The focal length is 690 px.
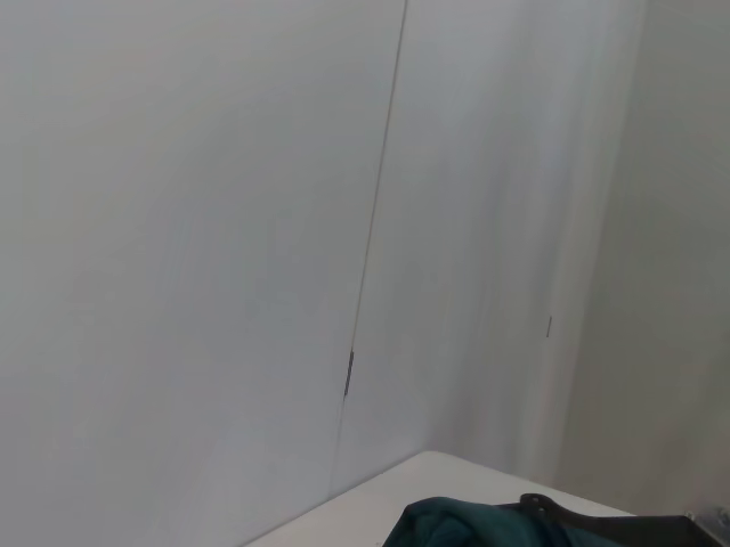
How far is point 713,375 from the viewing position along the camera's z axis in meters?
1.428

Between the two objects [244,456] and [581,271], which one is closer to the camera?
[244,456]

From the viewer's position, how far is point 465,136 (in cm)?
76.5

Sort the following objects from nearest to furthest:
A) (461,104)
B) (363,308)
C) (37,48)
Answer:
(37,48)
(363,308)
(461,104)

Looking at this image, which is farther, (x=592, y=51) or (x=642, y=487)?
(x=642, y=487)

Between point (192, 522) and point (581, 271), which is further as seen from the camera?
point (581, 271)

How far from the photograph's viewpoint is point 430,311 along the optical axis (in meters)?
0.770

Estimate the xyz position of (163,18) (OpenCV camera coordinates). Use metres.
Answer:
(-0.104, -0.139, 0.378)

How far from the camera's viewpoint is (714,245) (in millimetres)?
1433

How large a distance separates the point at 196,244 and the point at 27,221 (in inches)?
4.52

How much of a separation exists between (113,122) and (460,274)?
53.4 cm

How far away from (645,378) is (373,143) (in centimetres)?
111.7

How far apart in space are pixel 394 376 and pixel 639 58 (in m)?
1.121

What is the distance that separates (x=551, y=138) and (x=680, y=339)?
2.143 ft

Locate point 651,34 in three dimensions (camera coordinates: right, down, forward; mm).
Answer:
(626, -516, 1494)

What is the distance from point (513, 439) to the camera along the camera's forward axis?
3.877 ft

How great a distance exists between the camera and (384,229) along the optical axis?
2.104 ft

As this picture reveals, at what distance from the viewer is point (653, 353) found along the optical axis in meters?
1.476

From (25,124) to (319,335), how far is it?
0.308 metres

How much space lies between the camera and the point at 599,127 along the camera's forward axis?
1297 millimetres

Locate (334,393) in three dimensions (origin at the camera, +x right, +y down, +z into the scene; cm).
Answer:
(-2.0, 10.4, 61.8)

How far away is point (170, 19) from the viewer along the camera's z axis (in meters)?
0.382

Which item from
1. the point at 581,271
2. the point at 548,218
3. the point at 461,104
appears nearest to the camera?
the point at 461,104
